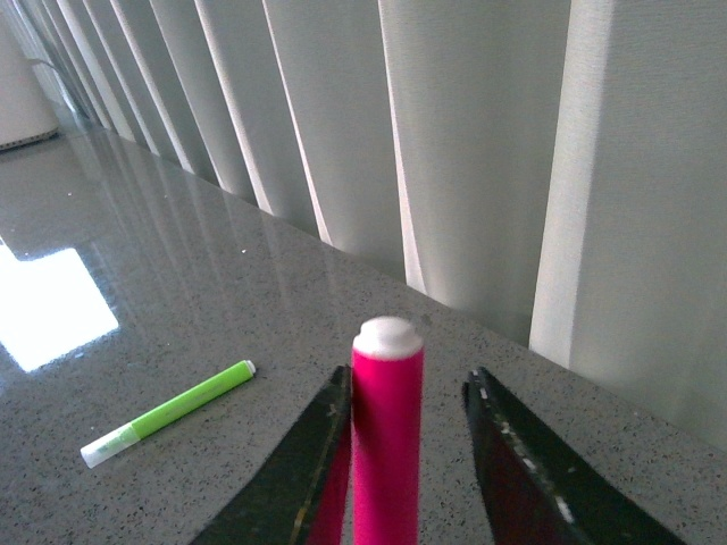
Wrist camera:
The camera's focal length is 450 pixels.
Q: I'd like the distance from the camera to point (191,419). Answer in centimeters. Reply in plain English.
A: Maybe 35.0 cm.
Q: What is the distance between the camera and point (309,91) in centimeters? Reply in plain English.
A: Roughly 41.8 cm from the viewpoint.
Q: depth of point (206,394)
Answer in centimeters. Reply in plain English.
A: It's about 35.8 cm away.
Q: How much is the distance from point (286,377) to point (187,430) in centimeters? Reply in plain English.
A: Roughly 8.4 cm in a straight line.
Q: Say the depth of point (600,461). Answer in centimeters. Reply in plain English.
A: Depth: 27.5 cm.
